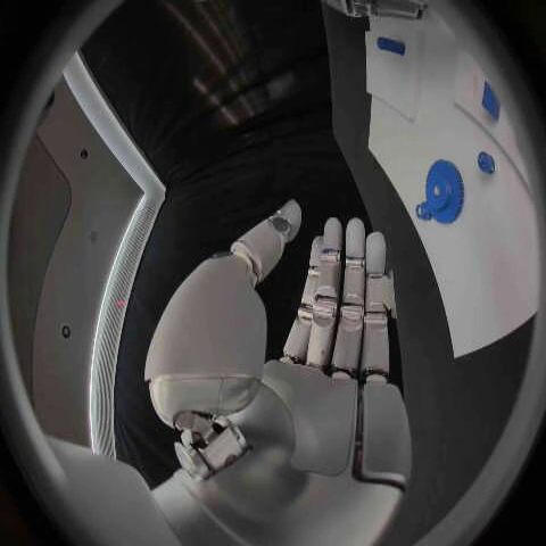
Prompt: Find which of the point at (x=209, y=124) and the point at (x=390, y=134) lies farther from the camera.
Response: The point at (x=209, y=124).

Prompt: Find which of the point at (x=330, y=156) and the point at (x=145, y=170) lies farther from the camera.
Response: The point at (x=145, y=170).

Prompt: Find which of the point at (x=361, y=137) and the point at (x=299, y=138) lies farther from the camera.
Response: The point at (x=299, y=138).

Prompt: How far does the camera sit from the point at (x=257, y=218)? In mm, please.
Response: Approximately 833 millimeters.

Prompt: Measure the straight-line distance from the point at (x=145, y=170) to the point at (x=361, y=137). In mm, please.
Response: Approximately 1699 millimeters.

